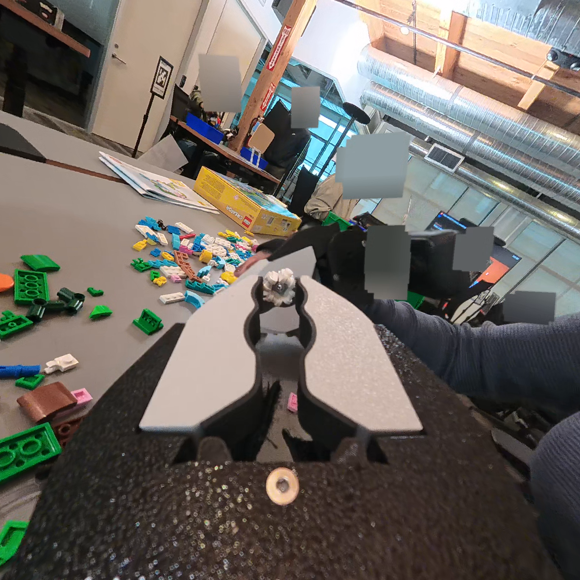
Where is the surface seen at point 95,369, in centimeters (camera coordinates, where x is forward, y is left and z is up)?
(15.1, 11.3, -4.6)

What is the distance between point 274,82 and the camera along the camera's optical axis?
3413mm

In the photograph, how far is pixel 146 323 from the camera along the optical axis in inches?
7.88

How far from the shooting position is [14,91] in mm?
1352

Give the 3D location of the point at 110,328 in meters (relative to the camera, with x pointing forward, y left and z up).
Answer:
(0.181, 0.124, -0.027)

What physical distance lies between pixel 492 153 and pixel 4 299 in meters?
5.989

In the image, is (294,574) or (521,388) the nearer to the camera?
(294,574)

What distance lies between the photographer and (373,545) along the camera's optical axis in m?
0.042

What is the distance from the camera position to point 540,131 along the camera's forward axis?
12.318 feet

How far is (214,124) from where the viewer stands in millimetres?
2695

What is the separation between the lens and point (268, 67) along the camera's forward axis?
3309 millimetres

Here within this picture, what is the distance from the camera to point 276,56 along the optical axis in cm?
326.4

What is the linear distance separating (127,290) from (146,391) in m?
0.185

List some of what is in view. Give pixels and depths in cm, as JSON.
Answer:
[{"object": "grey table", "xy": [61, 219], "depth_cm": 25.4}]

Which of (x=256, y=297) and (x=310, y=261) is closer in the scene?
(x=256, y=297)

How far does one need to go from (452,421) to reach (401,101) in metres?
6.215

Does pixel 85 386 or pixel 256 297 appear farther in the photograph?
pixel 85 386

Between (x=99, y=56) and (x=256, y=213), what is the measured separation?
13.157ft
